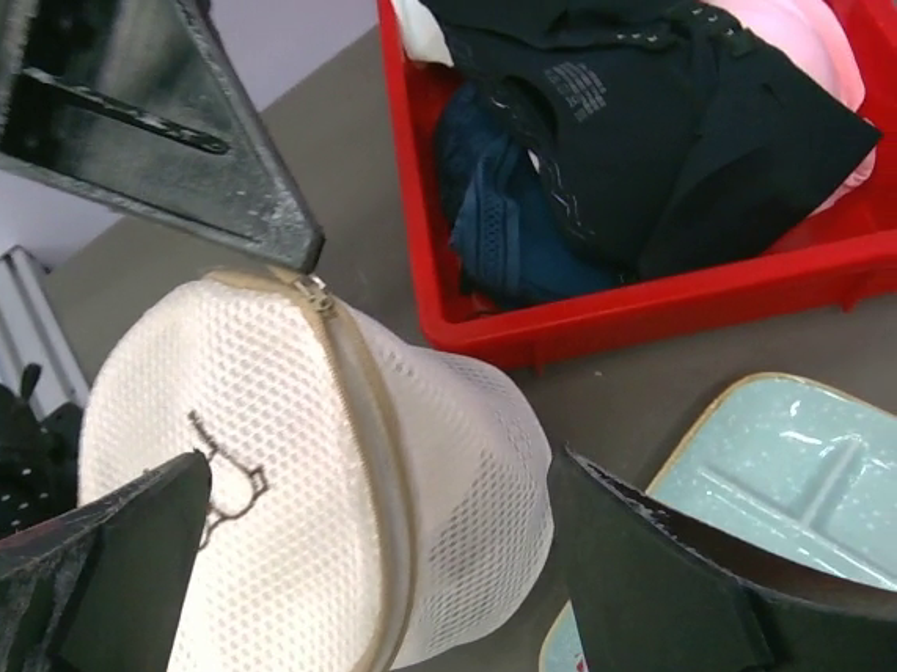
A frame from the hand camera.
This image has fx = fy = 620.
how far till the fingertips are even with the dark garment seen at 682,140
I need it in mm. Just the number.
204

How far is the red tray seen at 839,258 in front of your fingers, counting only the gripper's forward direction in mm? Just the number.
150

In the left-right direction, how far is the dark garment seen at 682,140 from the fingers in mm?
147 to the right

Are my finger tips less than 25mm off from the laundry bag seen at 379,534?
Nope

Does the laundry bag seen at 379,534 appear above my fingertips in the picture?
Nope

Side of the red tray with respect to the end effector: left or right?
right

